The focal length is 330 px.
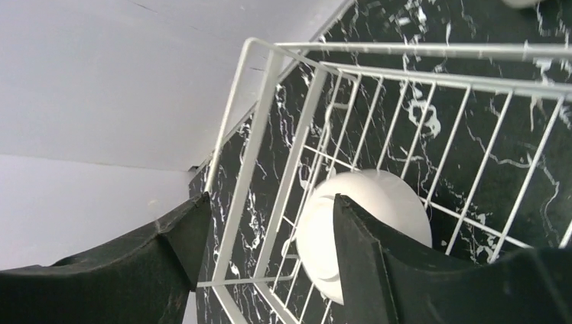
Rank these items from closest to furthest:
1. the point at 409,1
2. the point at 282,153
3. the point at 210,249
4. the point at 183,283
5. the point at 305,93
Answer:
the point at 183,283, the point at 409,1, the point at 305,93, the point at 282,153, the point at 210,249

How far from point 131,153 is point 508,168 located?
656 millimetres

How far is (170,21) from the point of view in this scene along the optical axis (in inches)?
16.75

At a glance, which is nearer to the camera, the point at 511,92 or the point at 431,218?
the point at 511,92

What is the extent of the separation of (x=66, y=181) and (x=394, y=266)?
2.392 ft

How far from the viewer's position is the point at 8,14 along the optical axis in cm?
38.2

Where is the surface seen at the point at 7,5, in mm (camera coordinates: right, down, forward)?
(-315, -177, 373)

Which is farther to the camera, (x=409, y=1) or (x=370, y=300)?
(x=409, y=1)

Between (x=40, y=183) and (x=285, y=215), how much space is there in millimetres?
492

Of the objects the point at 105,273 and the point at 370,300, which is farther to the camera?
the point at 370,300

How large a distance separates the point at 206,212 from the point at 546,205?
217mm

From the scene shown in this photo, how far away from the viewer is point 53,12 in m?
0.389

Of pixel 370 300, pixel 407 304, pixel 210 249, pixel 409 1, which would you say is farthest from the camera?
pixel 210 249

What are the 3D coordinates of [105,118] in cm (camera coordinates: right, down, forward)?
(-31.3, -7.6, 57.1)

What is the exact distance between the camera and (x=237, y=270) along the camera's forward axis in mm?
538

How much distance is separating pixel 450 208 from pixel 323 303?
0.183 m

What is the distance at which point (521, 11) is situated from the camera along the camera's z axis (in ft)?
0.793

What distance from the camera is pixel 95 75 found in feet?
1.587

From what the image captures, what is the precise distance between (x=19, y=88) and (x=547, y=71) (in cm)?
62.5

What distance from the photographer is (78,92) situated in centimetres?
50.8

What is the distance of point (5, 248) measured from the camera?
1.800ft

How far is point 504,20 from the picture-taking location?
25.0cm

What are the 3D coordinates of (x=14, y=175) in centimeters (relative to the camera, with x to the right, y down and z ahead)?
(-49.6, 2.4, 60.0)
